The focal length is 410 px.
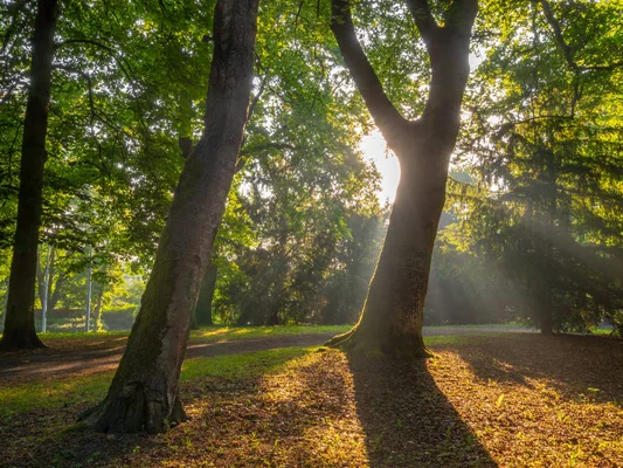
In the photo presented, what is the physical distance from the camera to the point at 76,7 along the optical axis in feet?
36.7

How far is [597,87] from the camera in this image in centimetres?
1159

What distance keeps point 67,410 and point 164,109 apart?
28.2ft

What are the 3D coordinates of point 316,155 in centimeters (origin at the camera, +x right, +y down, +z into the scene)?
(20, -328, 1717)

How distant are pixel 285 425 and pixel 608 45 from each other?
41.5 feet

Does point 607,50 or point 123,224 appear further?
point 123,224

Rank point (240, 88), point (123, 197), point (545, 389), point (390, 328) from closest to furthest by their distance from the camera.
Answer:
point (240, 88)
point (545, 389)
point (390, 328)
point (123, 197)

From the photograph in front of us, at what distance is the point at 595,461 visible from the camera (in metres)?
3.89

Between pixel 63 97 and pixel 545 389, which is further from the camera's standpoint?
pixel 63 97

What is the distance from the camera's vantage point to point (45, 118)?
465 inches

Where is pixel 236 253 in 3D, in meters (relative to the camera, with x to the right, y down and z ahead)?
(-4.29, 1.11, 23.78)

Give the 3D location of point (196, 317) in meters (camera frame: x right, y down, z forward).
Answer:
(-5.94, 4.34, 21.50)

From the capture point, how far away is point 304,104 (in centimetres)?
1432

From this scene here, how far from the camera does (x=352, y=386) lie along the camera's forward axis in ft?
20.2

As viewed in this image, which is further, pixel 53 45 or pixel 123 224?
pixel 123 224

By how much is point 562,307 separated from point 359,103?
8.72 meters

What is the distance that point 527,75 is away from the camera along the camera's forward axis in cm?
1213

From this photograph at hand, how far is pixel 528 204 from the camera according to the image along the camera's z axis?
41.0 feet

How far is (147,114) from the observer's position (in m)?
12.2

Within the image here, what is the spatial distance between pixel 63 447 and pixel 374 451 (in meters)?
2.84

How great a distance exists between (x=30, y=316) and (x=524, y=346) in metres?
13.5

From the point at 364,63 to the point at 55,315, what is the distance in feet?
151

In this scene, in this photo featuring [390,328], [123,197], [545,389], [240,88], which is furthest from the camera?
[123,197]
